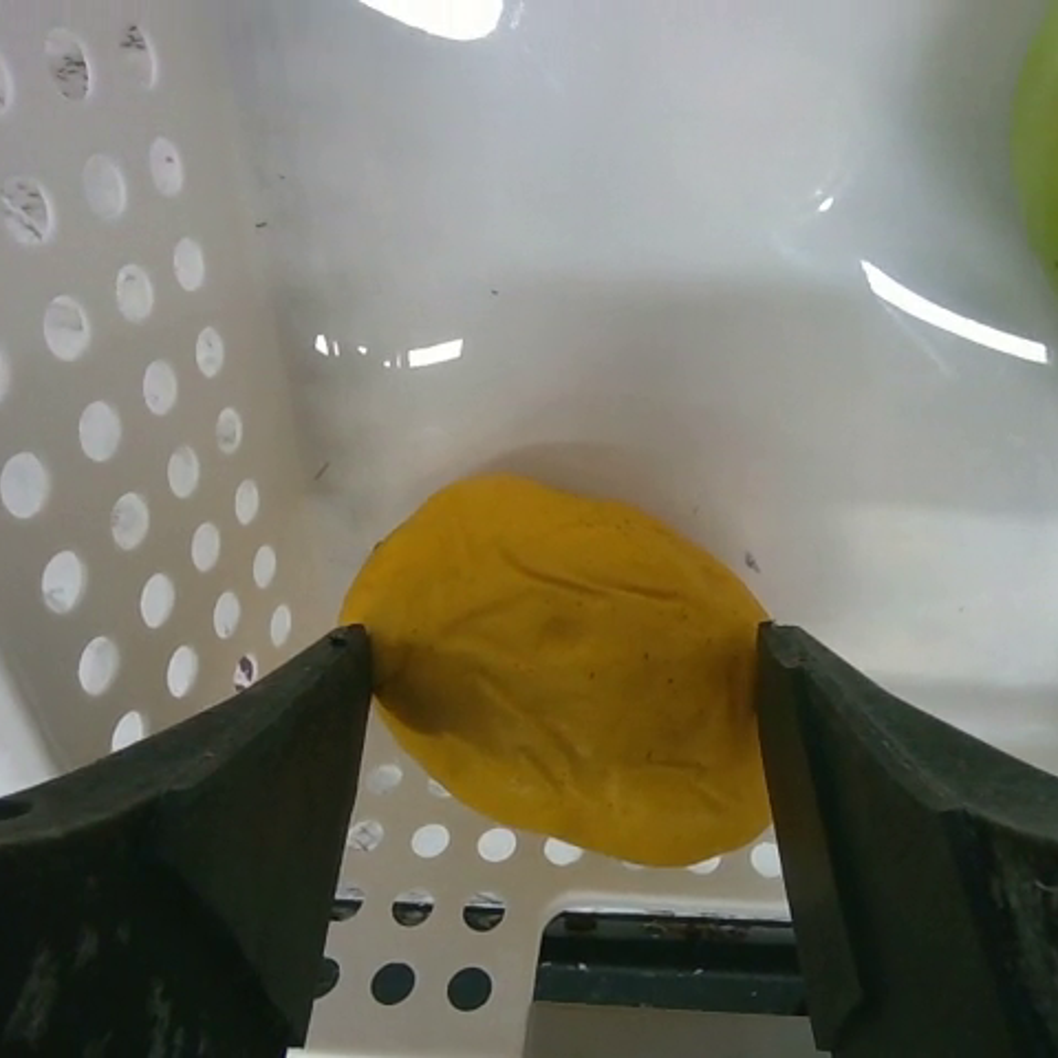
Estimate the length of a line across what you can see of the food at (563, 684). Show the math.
Actual size ≈ 5.9 cm
Endpoints: (522, 826), (617, 503)
Size in the image = √((617 - 522)² + (826 - 503)²) = 337 px
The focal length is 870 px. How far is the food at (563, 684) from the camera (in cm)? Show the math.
Depth = focal length · actual size / size in the image = 870 · 5.9 / 337 = 15.2 cm
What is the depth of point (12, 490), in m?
0.106
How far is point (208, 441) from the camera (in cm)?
14.8
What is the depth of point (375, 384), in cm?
17.1
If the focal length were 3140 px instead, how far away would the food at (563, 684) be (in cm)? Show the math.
Depth = focal length · actual size / size in the image = 3140 · 5.9 / 337 = 55.0 cm
